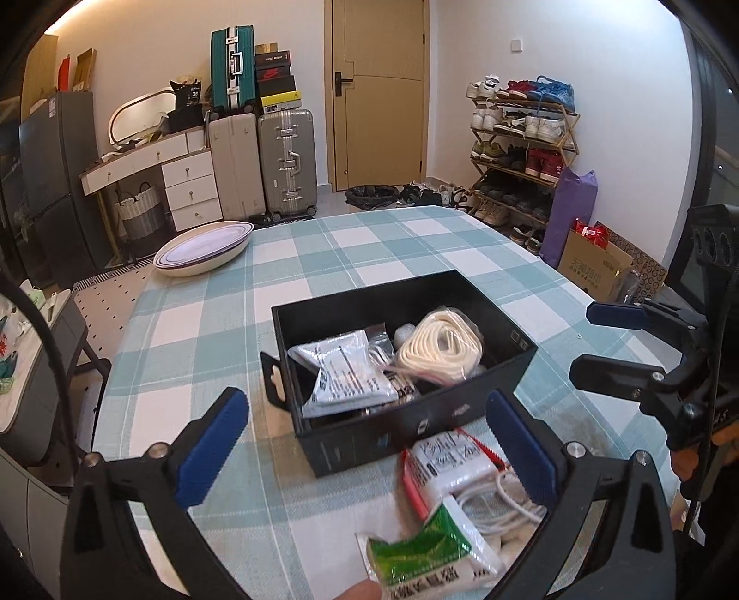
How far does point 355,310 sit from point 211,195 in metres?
1.767

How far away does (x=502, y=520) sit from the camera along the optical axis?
141mm

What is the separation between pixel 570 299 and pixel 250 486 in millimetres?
467

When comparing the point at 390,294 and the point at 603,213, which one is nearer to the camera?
the point at 390,294

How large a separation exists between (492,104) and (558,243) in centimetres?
94.9

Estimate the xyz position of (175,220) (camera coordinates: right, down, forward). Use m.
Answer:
(-1.273, -0.573, 1.501)

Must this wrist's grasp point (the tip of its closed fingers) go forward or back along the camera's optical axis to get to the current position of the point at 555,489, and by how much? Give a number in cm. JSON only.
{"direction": "back", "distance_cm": 7.9}

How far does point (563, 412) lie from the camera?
213 millimetres

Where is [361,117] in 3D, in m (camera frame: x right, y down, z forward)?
(-0.051, -1.572, 1.983)

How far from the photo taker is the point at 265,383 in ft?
0.569

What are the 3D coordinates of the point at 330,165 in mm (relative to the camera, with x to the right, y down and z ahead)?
(-313, -1189, 2172)

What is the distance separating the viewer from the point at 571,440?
18.9 cm

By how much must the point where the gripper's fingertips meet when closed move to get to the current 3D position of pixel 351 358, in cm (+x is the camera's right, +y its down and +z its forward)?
(-1.4, 0.8, 10.0)

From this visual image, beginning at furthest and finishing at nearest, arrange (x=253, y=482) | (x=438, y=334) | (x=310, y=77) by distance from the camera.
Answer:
(x=310, y=77) → (x=438, y=334) → (x=253, y=482)

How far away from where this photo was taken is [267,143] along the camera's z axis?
4.777 ft

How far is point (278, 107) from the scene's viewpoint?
141.6cm

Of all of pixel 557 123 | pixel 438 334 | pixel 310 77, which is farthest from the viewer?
pixel 310 77

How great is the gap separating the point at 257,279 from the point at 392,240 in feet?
0.792

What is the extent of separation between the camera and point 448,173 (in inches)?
87.87

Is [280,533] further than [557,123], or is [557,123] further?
[557,123]

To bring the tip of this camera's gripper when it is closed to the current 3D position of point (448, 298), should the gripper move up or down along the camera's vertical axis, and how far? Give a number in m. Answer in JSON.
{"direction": "up", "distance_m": 0.043}

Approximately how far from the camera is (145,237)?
4.723 ft

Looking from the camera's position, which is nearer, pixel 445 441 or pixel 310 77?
pixel 445 441

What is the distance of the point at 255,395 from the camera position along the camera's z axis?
23.8 cm

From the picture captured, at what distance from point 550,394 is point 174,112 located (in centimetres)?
208.0

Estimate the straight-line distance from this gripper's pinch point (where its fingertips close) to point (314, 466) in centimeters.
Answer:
8.6

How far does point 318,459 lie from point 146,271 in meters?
1.816
